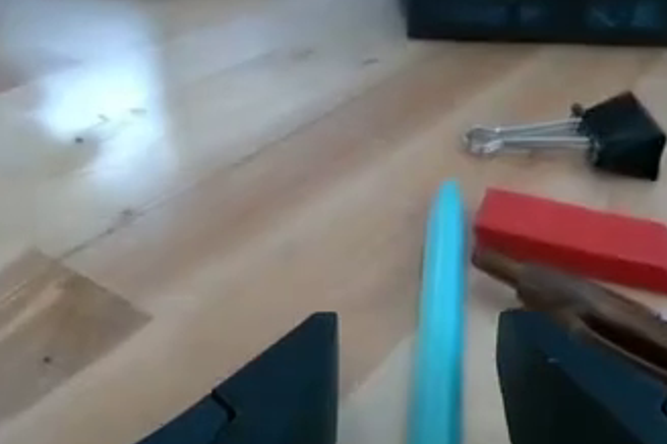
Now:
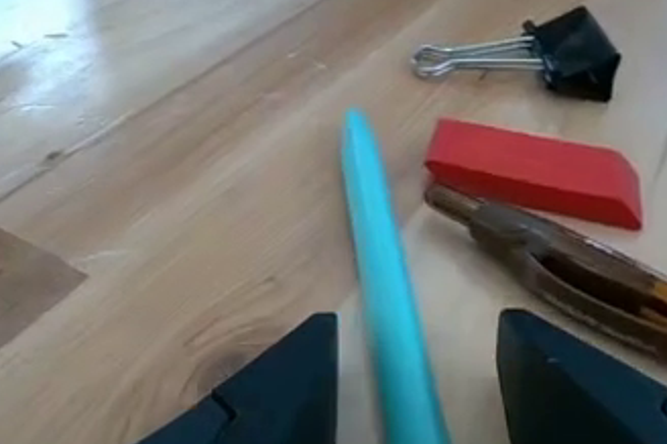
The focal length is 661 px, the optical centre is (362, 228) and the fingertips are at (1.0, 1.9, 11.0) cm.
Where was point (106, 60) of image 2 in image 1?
[180, 132]
